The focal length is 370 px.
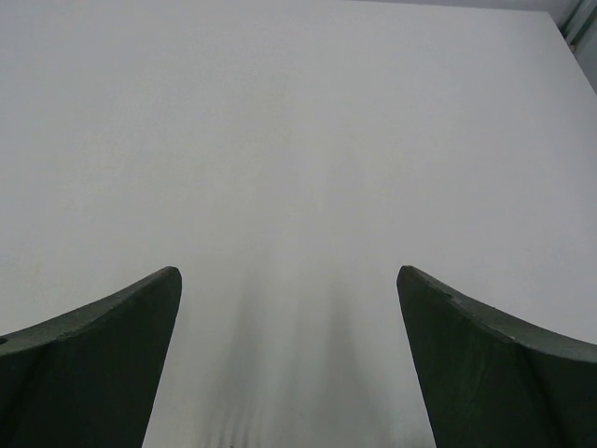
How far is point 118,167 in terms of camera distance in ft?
0.933

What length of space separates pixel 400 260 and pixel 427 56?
248mm

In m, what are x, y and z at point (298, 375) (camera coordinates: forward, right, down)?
(0.204, 0.000, 0.083)

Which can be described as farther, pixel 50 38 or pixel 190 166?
pixel 50 38

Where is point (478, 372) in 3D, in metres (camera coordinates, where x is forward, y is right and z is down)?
(0.087, 0.043, 0.035)

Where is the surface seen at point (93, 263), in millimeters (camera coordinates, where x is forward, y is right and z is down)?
(238, -135, 24)

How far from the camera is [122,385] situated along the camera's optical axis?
9.9 cm

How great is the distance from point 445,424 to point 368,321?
0.378 ft

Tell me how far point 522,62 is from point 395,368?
13.82 inches

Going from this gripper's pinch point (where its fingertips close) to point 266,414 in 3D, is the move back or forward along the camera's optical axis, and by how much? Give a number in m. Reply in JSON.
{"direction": "forward", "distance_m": 0.044}

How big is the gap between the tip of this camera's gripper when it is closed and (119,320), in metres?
0.068

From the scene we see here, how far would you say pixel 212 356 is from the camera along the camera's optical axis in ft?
0.685

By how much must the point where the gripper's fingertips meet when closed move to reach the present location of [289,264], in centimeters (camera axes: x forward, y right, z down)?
(9.3, -0.2, 0.5)

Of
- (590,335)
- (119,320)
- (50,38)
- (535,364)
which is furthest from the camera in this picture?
(50,38)

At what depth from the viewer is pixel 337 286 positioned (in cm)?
23.4

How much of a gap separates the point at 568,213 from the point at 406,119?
145 mm

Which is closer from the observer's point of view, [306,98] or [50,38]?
[306,98]

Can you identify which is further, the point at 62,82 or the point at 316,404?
the point at 62,82

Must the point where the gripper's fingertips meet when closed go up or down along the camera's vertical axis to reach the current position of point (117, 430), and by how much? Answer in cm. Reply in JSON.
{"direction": "down", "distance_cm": 3.4}

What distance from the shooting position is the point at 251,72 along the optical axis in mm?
355

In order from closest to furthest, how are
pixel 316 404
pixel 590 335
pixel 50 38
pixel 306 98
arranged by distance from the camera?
pixel 316 404, pixel 590 335, pixel 306 98, pixel 50 38

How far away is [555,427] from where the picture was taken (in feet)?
0.208

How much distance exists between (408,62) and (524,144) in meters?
0.141

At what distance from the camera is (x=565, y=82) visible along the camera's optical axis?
35.8cm

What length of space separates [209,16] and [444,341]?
434mm

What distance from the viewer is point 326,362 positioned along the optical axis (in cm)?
20.8

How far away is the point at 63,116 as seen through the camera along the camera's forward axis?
1.037ft
